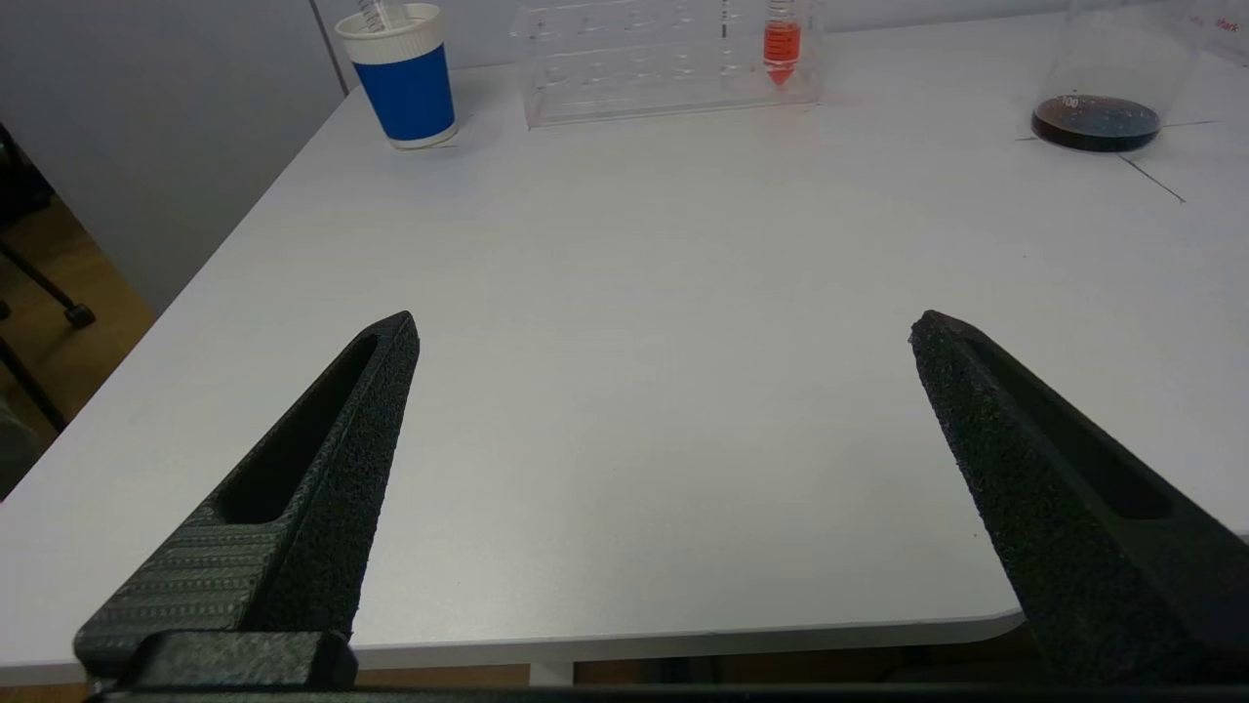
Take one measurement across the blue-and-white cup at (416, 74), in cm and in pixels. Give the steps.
Real span ≈ 6.5 cm
Endpoints: (364, 86), (447, 68)
Apparent span = √((447 - 364)² + (86 - 68)²) = 85 px
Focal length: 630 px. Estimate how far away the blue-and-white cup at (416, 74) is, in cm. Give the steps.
Depth = focal length × real span / apparent span = 630 × 6.5 / 85 = 48.2 cm
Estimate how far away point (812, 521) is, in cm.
23.1
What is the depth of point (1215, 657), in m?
0.06
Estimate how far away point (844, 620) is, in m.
0.20
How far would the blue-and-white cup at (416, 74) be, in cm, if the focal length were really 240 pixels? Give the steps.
Depth = focal length × real span / apparent span = 240 × 6.5 / 85 = 18.4 cm
